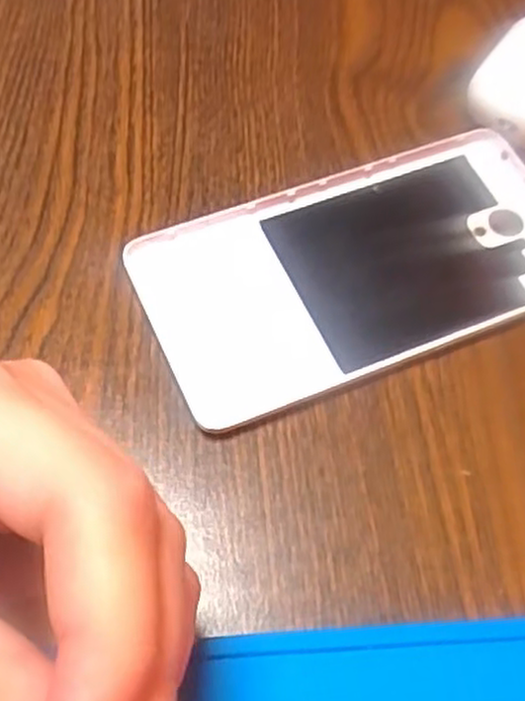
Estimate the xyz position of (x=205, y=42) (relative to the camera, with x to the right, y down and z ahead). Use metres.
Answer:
(-0.024, -0.124, 0.322)

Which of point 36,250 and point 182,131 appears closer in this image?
point 36,250

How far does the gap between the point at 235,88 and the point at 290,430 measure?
14.9 cm

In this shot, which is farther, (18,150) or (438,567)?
(18,150)

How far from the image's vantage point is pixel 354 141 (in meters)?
0.303

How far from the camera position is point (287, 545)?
8.71 inches

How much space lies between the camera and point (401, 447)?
24.0cm

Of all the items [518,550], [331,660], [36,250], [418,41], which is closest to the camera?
[331,660]

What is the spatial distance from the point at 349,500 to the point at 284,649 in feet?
0.162

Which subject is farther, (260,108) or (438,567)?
(260,108)

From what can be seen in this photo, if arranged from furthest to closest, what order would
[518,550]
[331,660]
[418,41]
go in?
1. [418,41]
2. [518,550]
3. [331,660]

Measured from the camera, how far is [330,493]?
0.230m

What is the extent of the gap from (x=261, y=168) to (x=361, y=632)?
0.172m

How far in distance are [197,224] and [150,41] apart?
9.7cm

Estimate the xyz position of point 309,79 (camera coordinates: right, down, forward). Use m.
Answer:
(0.019, -0.107, 0.316)

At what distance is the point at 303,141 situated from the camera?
301 mm

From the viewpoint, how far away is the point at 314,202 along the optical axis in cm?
28.5

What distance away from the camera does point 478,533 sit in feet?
0.750

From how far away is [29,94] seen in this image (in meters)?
0.301

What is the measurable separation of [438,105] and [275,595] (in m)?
0.204

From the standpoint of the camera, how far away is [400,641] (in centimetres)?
20.7

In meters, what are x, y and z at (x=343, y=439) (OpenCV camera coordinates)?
(0.026, 0.029, 0.240)

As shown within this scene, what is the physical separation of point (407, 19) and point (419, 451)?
198mm
